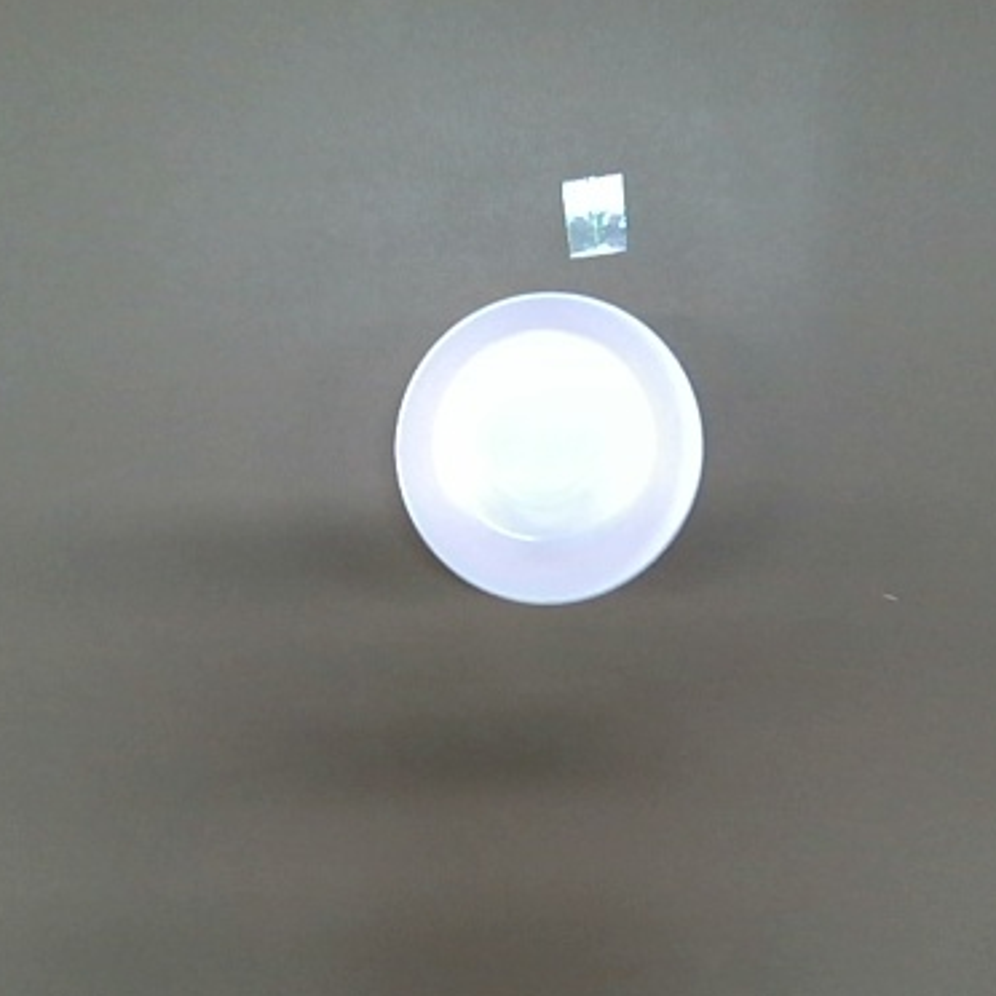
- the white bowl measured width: 124 mm
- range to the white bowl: 440 mm
